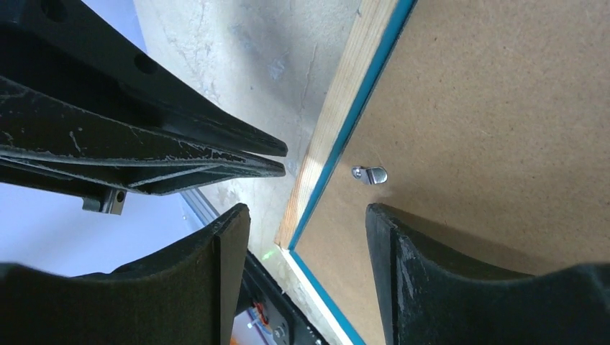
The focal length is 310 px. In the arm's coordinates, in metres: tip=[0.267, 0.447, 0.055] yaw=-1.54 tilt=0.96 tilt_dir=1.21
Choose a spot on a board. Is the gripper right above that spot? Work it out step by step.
Board: at (503, 108)
Spot straight below the gripper: (350, 189)
Error right in the picture ~ 0.059 m
Error up in the picture ~ 0.062 m
Picture right, in the arm's axes = (cos(yaw), sin(yaw)) = (cos(-1.54), sin(-1.54)) = (0.031, -1.000)
Picture up, in the arm's axes = (-sin(yaw), cos(yaw)) = (1.000, 0.031)
Move = error right * picture right + error up * picture up = 0.059 * (0.031, -1.000) + 0.062 * (1.000, 0.031) = (0.064, -0.057) m
Target = tip + move = (0.267, 0.447) + (0.064, -0.057) = (0.331, 0.390) m
Distance to move = sqrt(0.064**2 + (-0.057)**2) = 0.086 m
Lined up (within 0.02 m)? 0.086 >= 0.02, so no
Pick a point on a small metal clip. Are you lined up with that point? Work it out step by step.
Small metal clip: at (370, 175)
Spot straight below the gripper: (350, 189)
Error right in the picture ~ 0.013 m
Error up in the picture ~ 0.016 m
Picture right, in the arm's axes = (cos(yaw), sin(yaw)) = (cos(-1.54), sin(-1.54)) = (0.031, -1.000)
Picture up, in the arm's axes = (-sin(yaw), cos(yaw)) = (1.000, 0.031)
Move = error right * picture right + error up * picture up = 0.013 * (0.031, -1.000) + 0.016 * (1.000, 0.031) = (0.016, -0.013) m
Target = tip + move = (0.267, 0.447) + (0.016, -0.013) = (0.283, 0.434) m
Distance to move = sqrt(0.016**2 + (-0.013)**2) = 0.021 m
Lined up (within 0.02 m)? 0.021 >= 0.02, so no
